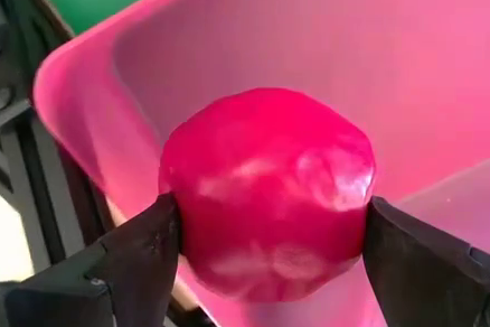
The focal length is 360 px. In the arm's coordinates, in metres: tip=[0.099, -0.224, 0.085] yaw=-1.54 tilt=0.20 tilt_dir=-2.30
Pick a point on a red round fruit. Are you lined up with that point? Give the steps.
Red round fruit: pixel (269, 206)
Where the gripper would land: (259, 211)
Offset right in the image ≈ -0.003 m
Offset up in the image ≈ 0.016 m
Image right, in the arm's axes = (cos(yaw), sin(yaw)) = (cos(-1.54), sin(-1.54)) = (0.031, -1.000)
Image up, in the arm's axes = (-sin(yaw), cos(yaw)) = (1.000, 0.031)
Move = offset right * image right + offset up * image up = -0.003 * (0.031, -1.000) + 0.016 * (1.000, 0.031) = (0.016, 0.003) m
Target = tip + move = (0.099, -0.224) + (0.016, 0.003) = (0.115, -0.221) m
Distance to move = sqrt(0.016^2 + 0.003^2) = 0.016 m
Lined up (within 0.02 m)? 0.016 < 0.02, so yes
